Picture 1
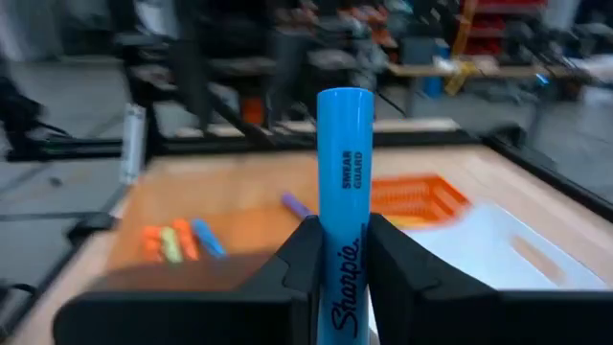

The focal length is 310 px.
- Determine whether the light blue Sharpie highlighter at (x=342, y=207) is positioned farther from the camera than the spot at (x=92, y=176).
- no
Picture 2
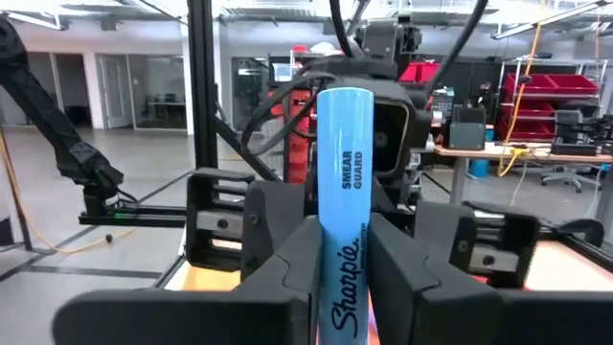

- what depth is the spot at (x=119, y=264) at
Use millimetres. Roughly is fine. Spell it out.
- one thousand nine hundred fifty-two millimetres
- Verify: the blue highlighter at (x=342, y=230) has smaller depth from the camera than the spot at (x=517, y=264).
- yes
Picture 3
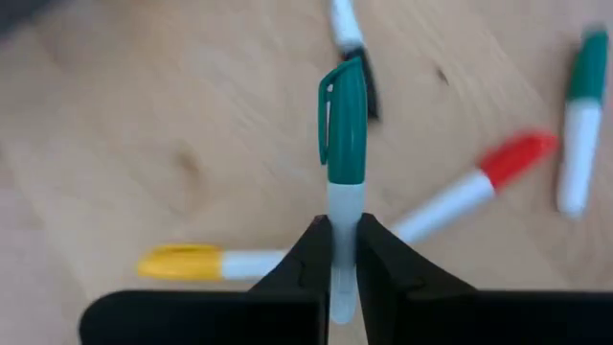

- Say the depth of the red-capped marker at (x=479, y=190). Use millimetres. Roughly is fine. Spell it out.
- one hundred forty-four millimetres
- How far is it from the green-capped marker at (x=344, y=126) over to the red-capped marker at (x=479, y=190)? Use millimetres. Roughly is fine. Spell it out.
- ninety millimetres
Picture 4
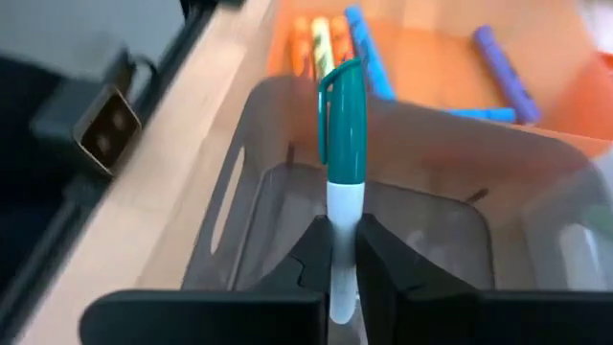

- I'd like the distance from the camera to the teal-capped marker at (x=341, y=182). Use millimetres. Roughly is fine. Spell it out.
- ninety-five millimetres
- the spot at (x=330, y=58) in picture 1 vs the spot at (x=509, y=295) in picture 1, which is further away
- the spot at (x=330, y=58) in picture 1
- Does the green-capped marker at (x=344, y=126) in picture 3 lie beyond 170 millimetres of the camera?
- no
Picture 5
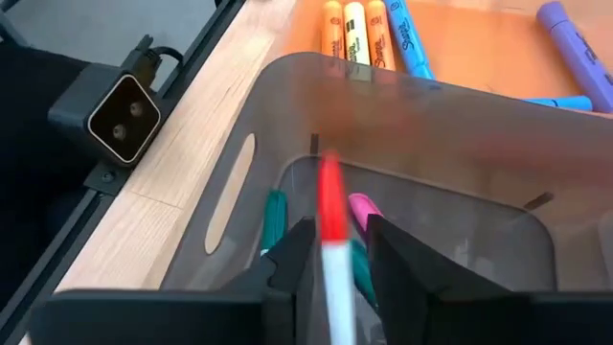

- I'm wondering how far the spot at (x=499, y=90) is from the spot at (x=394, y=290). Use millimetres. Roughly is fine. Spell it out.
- two hundred twenty-three millimetres
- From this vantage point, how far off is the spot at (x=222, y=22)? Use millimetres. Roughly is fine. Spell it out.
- two hundred sixty-eight millimetres
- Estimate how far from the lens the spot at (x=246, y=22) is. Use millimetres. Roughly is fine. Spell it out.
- two hundred sixty-seven millimetres
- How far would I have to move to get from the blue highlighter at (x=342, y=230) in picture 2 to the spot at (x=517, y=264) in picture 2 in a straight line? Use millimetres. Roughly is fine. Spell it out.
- one hundred twenty-three millimetres
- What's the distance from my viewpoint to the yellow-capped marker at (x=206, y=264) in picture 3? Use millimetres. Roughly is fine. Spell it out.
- one hundred forty millimetres
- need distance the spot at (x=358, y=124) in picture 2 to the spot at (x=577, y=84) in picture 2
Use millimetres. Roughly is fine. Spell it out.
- four thousand six hundred seventy-eight millimetres
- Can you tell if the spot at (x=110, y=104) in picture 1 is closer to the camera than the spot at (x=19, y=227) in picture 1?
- no
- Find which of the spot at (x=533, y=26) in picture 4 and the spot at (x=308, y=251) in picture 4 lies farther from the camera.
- the spot at (x=533, y=26) in picture 4
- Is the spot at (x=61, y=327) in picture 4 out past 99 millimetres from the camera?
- yes
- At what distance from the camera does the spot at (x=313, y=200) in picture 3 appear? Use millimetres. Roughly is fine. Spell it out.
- one hundred fifty-one millimetres
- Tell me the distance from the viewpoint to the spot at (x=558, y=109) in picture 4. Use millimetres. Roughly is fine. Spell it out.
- two hundred sixty-two millimetres
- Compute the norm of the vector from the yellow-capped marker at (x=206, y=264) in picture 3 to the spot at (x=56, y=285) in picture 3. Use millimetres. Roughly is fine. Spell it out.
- seventy-seven millimetres
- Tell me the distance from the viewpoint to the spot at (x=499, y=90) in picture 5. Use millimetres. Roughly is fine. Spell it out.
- two hundred thirty-eight millimetres
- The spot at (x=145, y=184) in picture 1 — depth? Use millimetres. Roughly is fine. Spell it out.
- four hundred twenty millimetres
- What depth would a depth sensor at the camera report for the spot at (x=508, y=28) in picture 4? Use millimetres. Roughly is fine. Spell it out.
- three hundred twenty millimetres
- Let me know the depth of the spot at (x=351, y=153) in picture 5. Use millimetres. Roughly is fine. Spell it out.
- one hundred ninety-seven millimetres
